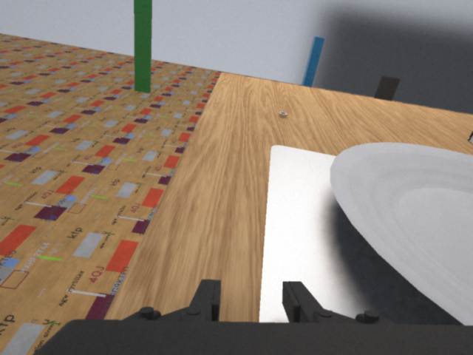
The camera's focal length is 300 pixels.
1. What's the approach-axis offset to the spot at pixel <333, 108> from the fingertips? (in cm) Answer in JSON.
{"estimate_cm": 34.8}
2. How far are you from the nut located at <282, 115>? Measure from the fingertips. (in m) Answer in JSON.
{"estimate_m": 0.293}
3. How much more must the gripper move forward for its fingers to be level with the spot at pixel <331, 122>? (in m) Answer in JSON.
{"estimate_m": 0.278}
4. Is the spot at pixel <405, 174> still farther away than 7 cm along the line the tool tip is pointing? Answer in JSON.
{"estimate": true}
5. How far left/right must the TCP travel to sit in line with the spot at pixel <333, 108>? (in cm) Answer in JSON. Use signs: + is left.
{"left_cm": -15.2}
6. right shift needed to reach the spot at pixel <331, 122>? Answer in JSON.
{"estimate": true}
